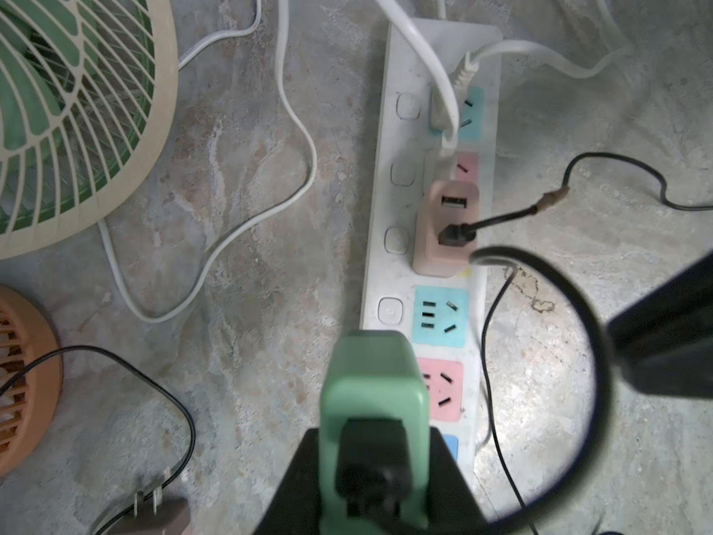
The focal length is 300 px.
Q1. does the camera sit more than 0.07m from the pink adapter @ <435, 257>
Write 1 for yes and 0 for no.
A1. 1

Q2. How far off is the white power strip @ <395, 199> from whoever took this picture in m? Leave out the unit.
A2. 0.191

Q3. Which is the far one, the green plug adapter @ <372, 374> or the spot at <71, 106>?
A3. spot at <71, 106>

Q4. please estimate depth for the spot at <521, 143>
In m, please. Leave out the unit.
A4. 0.217

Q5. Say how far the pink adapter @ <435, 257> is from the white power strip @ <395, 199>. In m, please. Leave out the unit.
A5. 0.057

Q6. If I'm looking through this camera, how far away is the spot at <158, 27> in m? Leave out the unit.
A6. 0.180

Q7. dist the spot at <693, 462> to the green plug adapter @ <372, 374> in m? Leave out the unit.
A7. 0.281

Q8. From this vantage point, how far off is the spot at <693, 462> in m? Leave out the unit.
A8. 0.193

